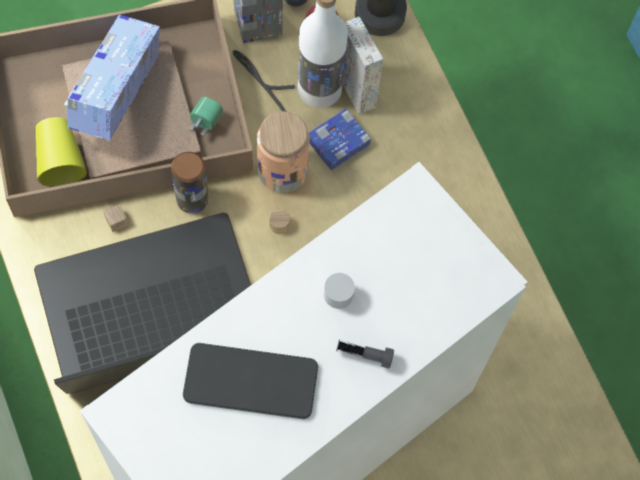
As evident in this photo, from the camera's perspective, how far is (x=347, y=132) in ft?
7.544

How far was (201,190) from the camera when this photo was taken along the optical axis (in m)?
2.190

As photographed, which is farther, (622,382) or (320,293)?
(622,382)

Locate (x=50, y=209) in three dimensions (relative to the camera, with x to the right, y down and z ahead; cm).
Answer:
(-44.1, -5.0, 225.3)

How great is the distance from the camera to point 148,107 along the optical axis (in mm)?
2305

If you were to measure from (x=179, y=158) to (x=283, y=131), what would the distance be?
16.8 cm

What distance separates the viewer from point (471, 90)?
122.15 inches

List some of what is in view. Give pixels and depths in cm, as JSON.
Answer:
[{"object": "phone", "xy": [250, 380], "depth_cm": 165.1}, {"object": "can", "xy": [190, 182], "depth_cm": 214.2}]

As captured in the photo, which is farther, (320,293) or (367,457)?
(367,457)

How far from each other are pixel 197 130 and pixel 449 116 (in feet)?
1.407

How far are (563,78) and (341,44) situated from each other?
42.65 inches

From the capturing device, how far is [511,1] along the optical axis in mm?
3193

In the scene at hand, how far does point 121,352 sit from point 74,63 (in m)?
0.517

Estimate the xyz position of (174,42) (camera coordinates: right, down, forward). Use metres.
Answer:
(-0.251, -0.341, 2.377)

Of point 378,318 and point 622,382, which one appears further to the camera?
point 622,382

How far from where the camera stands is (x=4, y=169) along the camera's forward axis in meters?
2.210

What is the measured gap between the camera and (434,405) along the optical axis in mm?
2004

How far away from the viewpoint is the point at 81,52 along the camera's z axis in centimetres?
236.3
